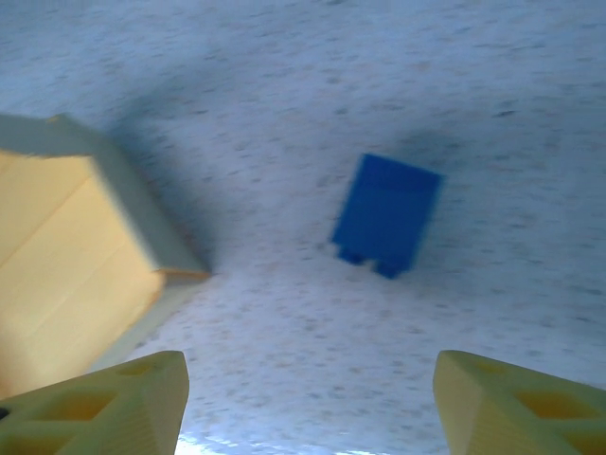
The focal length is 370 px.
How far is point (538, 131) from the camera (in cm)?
15.9
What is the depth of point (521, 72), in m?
0.164
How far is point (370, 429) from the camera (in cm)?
16.1
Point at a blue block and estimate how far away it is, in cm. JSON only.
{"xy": [392, 198], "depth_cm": 14.0}
